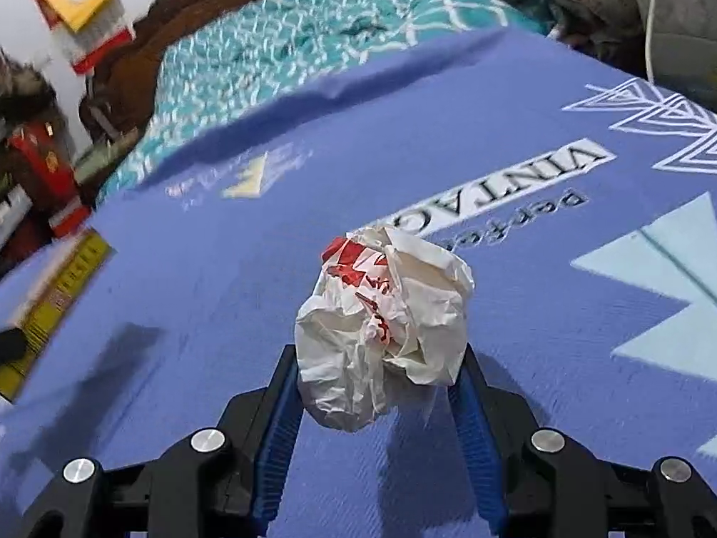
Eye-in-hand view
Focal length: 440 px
If the fingers spread to 10 centimeters, is the red-and-white snack wrapper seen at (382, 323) too wide for them? Answer yes or no.
No
quick one: does the red-and-white snack wrapper move right or left to get to the blue cloth seen at (639, 287)?
right
